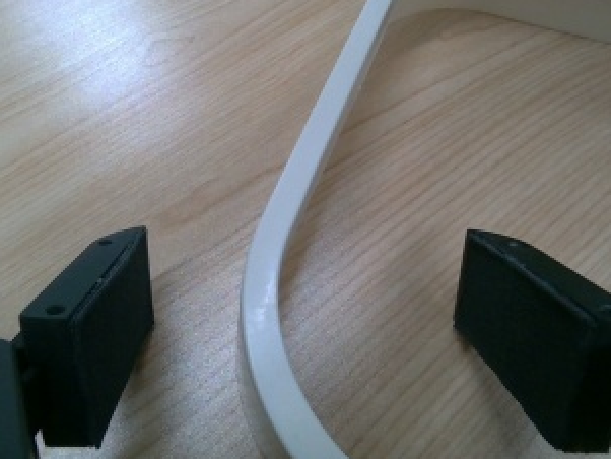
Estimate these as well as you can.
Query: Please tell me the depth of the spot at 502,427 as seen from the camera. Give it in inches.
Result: 3.8
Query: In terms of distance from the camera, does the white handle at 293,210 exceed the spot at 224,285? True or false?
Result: False.
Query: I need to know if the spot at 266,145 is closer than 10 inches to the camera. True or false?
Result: True.
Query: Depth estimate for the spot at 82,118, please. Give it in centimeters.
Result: 13.0
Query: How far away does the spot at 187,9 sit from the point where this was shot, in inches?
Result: 6.2
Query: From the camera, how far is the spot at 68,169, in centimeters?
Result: 12.0
